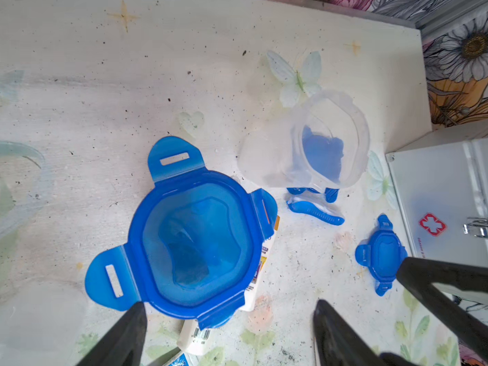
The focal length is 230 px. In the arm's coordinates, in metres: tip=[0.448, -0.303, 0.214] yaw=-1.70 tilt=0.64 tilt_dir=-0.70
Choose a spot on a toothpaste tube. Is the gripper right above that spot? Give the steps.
Toothpaste tube: at (184, 362)
Where the gripper would land: (201, 275)
Error right in the image ≈ 0.014 m, ignoring height (the point only appears left of the landing spot because of the viewpoint)
Error up in the image ≈ -0.134 m
Image right, in the arm's axes = (cos(yaw), sin(yaw)) = (cos(-1.70), sin(-1.70)) = (-0.129, -0.992)
Image up, in the arm's axes = (-sin(yaw), cos(yaw)) = (0.992, -0.129)
Move = error right · image right + error up · image up = 0.014 · (-0.129, -0.992) + (-0.134) · (0.992, -0.129) = (-0.135, 0.003) m
Target = tip + move = (0.448, -0.303) + (-0.135, 0.003) = (0.313, -0.300) m
Length of the move = √((-0.135)² + 0.003²) = 0.135 m
Lined up (within 0.02 m)? 0.135 ≥ 0.02, so no
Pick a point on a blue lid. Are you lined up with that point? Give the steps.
Blue lid: at (381, 254)
Where the gripper would land: (201, 275)
Error right in the image ≈ 0.352 m
Error up in the image ≈ -0.046 m, ignoring height (the point only appears above the landing spot because of the viewpoint)
Image right, in the arm's axes = (cos(yaw), sin(yaw)) = (cos(-1.70), sin(-1.70)) = (-0.129, -0.992)
Image up, in the arm's axes = (-sin(yaw), cos(yaw)) = (0.992, -0.129)
Move = error right · image right + error up · image up = 0.352 · (-0.129, -0.992) + (-0.046) · (0.992, -0.129) = (-0.091, -0.343) m
Target = tip + move = (0.448, -0.303) + (-0.091, -0.343) = (0.357, -0.646) m
Length of the move = √((-0.091)² + (-0.343)²) = 0.355 m
Lined up (within 0.02 m)? 0.355 ≥ 0.02, so no
